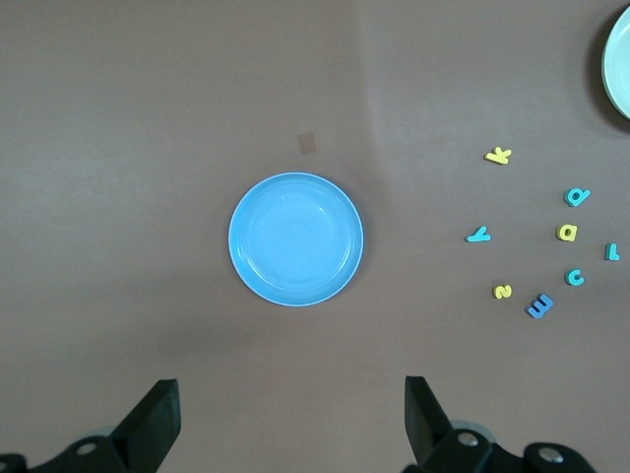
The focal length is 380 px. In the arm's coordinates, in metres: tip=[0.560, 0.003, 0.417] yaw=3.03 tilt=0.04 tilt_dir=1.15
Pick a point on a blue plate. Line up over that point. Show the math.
Blue plate: at (296, 231)
Where the gripper would land: (314, 248)
Error right in the picture ≈ -0.026 m
Error up in the picture ≈ 0.026 m
Picture right, in the arm's axes = (cos(yaw), sin(yaw)) = (cos(3.03), sin(3.03)) = (-0.994, 0.111)
Picture up, in the arm's axes = (-sin(yaw), cos(yaw)) = (-0.111, -0.994)
Move = error right × picture right + error up × picture up = -0.026 × (-0.994, 0.111) + 0.026 × (-0.111, -0.994) = (0.023, -0.029) m
New position = tip + move = (0.560, 0.003) + (0.023, -0.029) = (0.583, -0.026) m
Distance to move = √(0.023² + (-0.029)²) = 0.037 m
Lined up before moving (within 0.02 m)? 0.037 ≥ 0.02, so no
